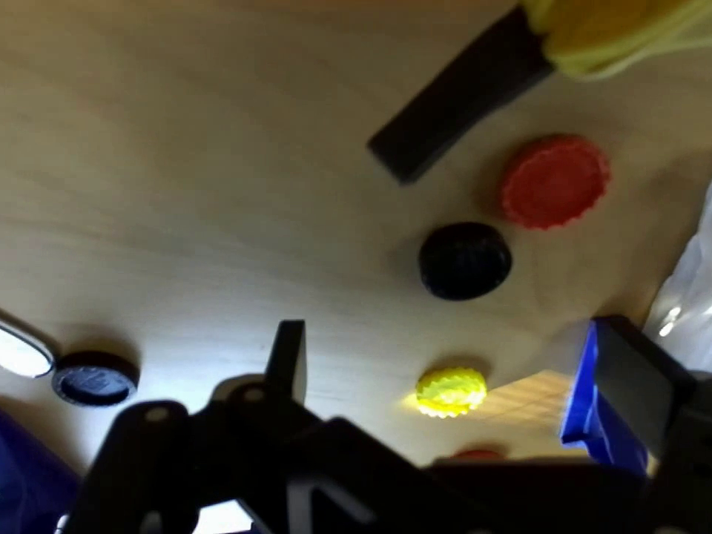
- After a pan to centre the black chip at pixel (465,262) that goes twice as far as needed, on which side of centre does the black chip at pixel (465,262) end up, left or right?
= left
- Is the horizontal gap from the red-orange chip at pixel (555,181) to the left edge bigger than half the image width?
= yes
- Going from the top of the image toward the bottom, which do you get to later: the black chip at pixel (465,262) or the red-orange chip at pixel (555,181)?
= the black chip
